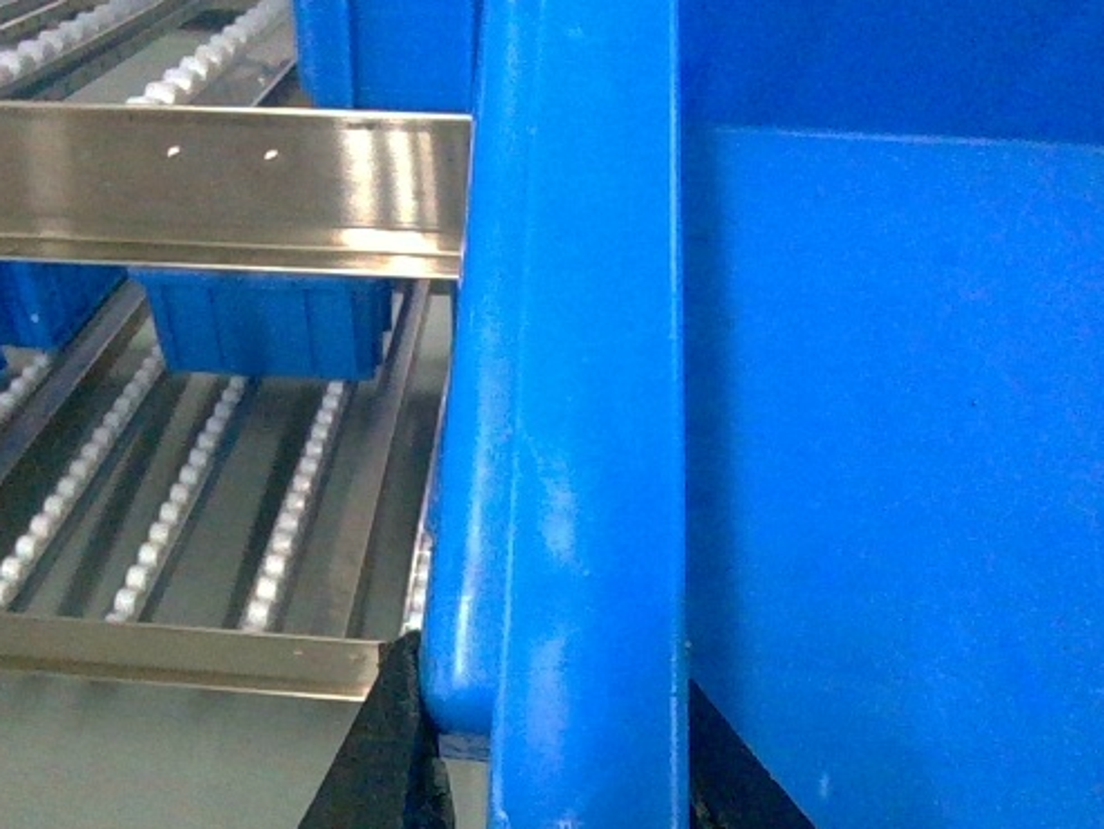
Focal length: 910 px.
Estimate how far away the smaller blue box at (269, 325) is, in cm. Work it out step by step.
Real span ≈ 32.8 cm
Endpoints: (155, 320), (385, 331)
Span in pixels = √((385 - 155)² + (331 - 320)²) = 230 px
Distance = focal length × real span / span in pixels = 910 × 32.8 / 230 = 129.8 cm
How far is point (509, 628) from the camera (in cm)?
7.4
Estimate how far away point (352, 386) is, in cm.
136.8
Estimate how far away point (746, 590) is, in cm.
22.4
